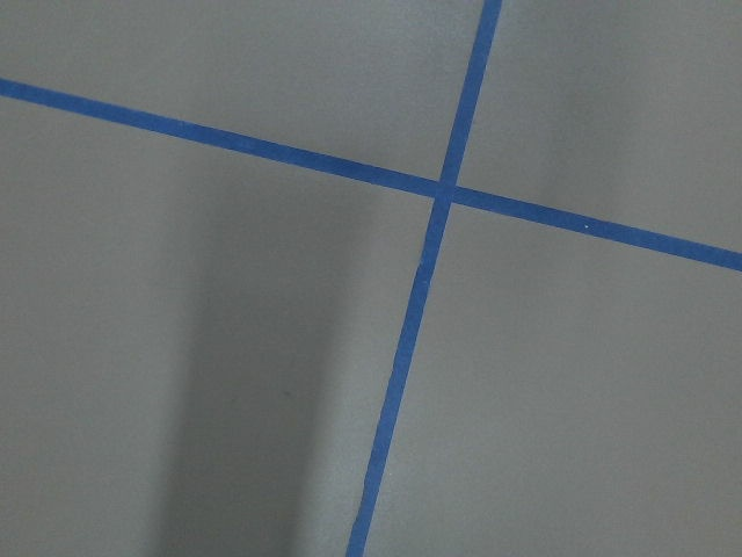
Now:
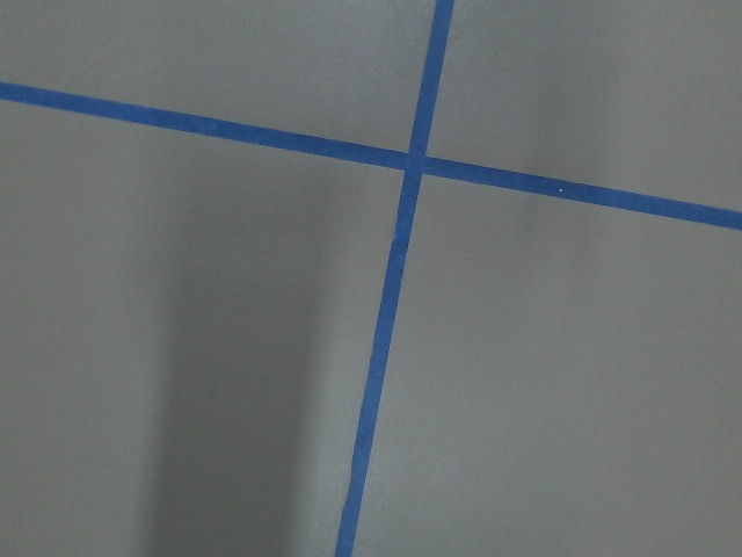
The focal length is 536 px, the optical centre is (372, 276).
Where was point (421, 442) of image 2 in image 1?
[434, 464]
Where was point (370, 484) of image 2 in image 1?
[381, 502]
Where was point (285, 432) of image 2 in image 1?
[302, 446]
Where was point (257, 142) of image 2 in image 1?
[293, 162]
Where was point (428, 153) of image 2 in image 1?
[458, 183]
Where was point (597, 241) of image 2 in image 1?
[618, 279]
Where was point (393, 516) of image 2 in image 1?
[402, 536]
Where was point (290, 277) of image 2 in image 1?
[316, 295]
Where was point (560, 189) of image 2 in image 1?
[585, 226]
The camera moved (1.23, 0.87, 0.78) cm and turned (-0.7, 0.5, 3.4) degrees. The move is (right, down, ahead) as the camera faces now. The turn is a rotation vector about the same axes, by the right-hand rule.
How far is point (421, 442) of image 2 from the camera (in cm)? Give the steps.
Same point in image 1: (434, 464)
Lens distortion: small
With the camera's turn undone = (434, 464) rotated by (0.7, -0.5, -3.4) degrees = (440, 453)
Parallax in x = 440 - 421 = 19 px
Pixels from centre = 440 - 372 = 68 px
Depth = (focal length * move right - pixels from centre * move ahead) / parallax = (536 * 1.23 - 68 * 0.78) / 19 = (659.28 - 53.04) / 19 = 606.24 / 19 = 31.9 cm
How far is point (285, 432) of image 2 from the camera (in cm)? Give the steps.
Same point in image 1: (302, 446)
Lens distortion: small
With the camera's turn undone = (302, 446) rotated by (0.7, -0.5, -3.4) degrees = (308, 443)
Parallax in x = 308 - 285 = 23 px
Pixels from centre = 308 - 372 = -64 px
Depth = (focal length * move right - pixels from centre * move ahead) / parallax = (536 * 1.23 - (-64) * 0.78) / 23 = (659.28 - (-49.92)) / 23 = 709.2 / 23 = 30.8 cm
